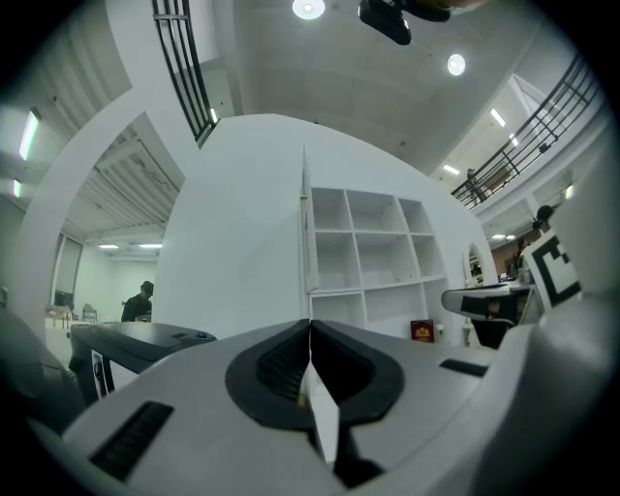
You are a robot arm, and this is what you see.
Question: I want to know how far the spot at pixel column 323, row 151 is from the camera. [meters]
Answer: roughly 1.46 m

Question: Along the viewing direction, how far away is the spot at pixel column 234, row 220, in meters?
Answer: roughly 1.04 m

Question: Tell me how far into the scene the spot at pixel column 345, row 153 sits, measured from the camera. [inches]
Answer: roughly 59 in

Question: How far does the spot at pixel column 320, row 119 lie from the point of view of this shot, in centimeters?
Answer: roughly 368 cm

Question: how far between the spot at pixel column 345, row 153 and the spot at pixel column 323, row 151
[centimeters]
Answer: roughly 27 cm

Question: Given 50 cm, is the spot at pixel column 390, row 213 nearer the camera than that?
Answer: no

